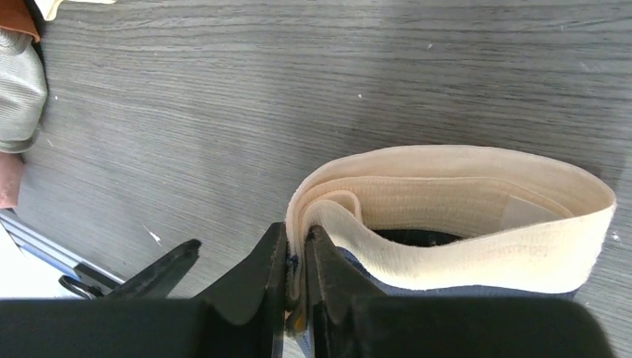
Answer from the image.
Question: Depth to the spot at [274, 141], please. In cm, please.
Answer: 19.1 centimeters

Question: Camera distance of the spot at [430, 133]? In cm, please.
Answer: 14.7 centimeters

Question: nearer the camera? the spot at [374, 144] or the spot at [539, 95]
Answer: the spot at [539, 95]

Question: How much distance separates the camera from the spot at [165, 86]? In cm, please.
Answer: 20.9 centimeters

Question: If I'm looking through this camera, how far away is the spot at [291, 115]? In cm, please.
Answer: 17.6 centimeters

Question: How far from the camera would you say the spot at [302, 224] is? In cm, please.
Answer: 13.4 centimeters

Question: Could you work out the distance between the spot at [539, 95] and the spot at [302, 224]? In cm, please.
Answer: 8.4 centimeters

